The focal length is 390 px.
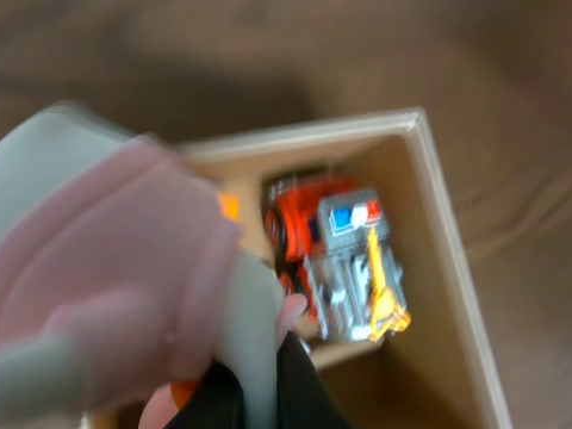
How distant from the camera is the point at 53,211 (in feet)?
0.255

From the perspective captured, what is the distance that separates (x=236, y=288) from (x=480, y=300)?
0.309m

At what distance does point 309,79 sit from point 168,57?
0.109 m

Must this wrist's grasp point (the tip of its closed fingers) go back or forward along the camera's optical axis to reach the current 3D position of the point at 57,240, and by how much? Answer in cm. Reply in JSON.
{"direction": "back", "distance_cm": 1.7}

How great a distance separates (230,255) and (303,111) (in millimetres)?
236

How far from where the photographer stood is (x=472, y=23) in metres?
0.376

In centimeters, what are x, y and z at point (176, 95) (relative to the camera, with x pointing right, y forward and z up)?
(-7.8, 27.1, 8.5)

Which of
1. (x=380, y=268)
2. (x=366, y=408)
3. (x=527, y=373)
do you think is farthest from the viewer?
(x=527, y=373)

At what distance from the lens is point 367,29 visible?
1.095ft

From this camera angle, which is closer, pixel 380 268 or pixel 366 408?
pixel 380 268

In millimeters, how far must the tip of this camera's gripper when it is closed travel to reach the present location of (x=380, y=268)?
138

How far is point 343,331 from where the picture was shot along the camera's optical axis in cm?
22.6

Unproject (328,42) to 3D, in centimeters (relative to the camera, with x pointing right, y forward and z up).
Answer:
(3.4, 31.9, 14.1)

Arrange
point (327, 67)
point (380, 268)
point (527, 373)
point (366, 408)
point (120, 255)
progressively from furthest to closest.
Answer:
point (527, 373) > point (327, 67) > point (366, 408) > point (380, 268) > point (120, 255)

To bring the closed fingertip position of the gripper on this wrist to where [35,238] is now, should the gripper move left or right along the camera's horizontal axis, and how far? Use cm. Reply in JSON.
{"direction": "left", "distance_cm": 4.5}

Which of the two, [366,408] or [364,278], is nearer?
[364,278]

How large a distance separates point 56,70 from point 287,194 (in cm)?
17.6

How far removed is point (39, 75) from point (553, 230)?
1.450 ft

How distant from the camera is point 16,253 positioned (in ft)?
0.255

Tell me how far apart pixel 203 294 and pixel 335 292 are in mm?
148

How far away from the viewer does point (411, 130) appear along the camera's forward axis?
22.4 cm

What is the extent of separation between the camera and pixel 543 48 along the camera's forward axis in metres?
0.404

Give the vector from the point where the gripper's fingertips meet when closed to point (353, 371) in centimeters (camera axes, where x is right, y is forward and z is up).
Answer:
(5.6, 18.6, -7.8)

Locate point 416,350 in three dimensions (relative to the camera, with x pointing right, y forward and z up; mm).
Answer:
(82, 253, -87)

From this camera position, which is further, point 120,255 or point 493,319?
point 493,319

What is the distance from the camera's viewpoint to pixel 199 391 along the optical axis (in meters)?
0.065

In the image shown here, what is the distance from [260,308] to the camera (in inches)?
3.28
